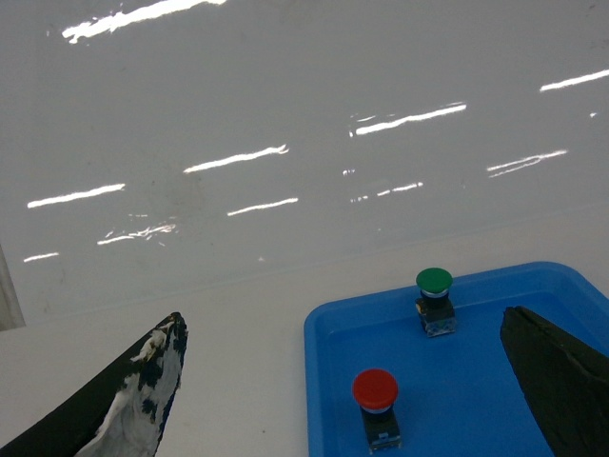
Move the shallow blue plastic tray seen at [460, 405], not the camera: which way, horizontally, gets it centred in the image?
Left.
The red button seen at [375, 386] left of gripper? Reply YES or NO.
NO.
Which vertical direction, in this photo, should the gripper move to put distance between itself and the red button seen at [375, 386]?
Up.
